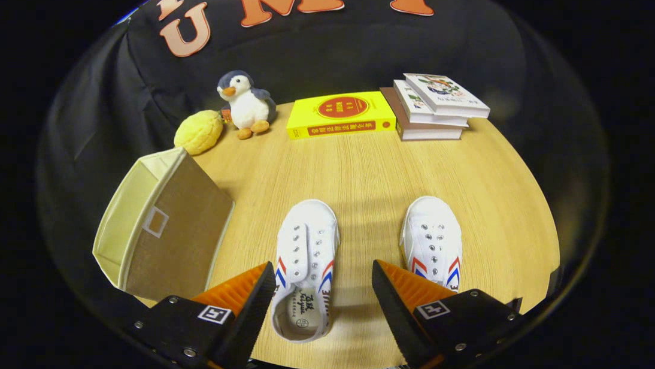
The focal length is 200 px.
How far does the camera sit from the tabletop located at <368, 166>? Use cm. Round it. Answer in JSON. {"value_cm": 38}
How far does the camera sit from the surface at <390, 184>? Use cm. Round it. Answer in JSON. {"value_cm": 34}
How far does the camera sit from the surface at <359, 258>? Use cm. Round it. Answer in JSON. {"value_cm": 25}
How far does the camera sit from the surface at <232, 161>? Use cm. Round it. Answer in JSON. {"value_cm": 47}
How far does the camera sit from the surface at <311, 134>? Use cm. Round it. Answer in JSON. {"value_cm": 47}
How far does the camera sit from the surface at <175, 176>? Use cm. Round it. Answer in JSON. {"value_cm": 23}
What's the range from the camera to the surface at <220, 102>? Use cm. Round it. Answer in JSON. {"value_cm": 75}
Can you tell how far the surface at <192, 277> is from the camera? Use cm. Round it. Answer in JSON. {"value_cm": 23}
